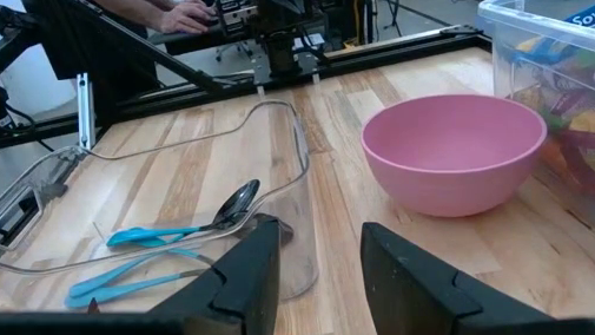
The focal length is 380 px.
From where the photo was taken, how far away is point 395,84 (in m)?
0.655

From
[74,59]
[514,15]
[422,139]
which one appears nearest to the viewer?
[514,15]

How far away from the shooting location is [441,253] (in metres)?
0.317

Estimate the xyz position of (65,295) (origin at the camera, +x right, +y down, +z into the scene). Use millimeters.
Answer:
(-219, 121, 352)

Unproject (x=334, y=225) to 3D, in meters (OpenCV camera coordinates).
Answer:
(0.035, 0.056, 0.372)

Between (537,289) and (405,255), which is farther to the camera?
(537,289)

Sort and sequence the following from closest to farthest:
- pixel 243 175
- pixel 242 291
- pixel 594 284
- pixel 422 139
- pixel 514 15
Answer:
pixel 242 291 → pixel 594 284 → pixel 514 15 → pixel 422 139 → pixel 243 175

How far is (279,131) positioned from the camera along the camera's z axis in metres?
0.577

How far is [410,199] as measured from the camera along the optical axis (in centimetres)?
32.6

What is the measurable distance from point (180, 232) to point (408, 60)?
55.5 cm

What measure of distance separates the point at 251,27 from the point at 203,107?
0.250 metres

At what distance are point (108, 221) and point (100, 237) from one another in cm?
3.0

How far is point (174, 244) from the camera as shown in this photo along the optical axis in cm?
38.0

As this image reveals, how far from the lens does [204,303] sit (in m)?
0.060

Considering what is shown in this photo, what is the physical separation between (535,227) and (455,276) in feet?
0.992

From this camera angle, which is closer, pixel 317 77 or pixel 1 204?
pixel 1 204

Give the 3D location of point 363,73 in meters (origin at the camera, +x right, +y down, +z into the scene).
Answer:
(0.124, -0.177, 0.732)

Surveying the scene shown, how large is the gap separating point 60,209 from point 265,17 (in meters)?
0.374

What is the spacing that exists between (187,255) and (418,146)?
25.7 cm

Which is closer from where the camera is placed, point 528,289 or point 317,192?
point 528,289

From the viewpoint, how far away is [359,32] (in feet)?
5.374

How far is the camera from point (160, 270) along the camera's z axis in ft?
1.183

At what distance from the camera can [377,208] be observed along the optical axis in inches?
15.03
